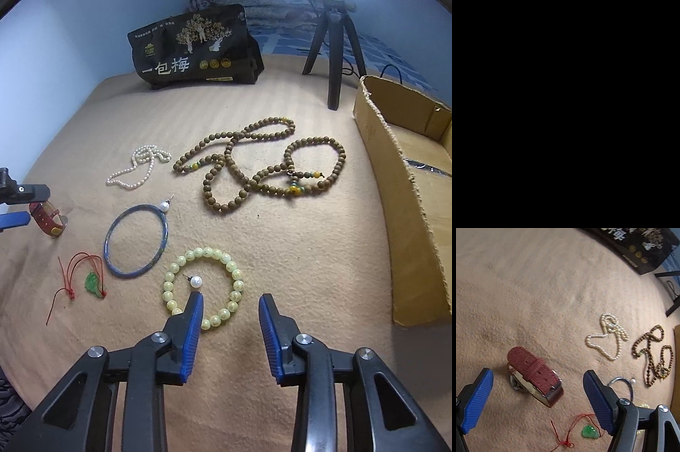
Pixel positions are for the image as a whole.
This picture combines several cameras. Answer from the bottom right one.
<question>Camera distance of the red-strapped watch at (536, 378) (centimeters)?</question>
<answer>Roughly 10.9 centimeters.</answer>
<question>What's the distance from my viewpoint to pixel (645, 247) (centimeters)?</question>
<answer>Roughly 25.0 centimeters.</answer>
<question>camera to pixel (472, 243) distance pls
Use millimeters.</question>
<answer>Roughly 149 millimeters.</answer>
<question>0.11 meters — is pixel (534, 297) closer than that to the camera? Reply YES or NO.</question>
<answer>NO.</answer>
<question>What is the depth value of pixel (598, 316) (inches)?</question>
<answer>Roughly 8.5 inches.</answer>
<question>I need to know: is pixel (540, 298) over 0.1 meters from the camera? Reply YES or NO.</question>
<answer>YES.</answer>
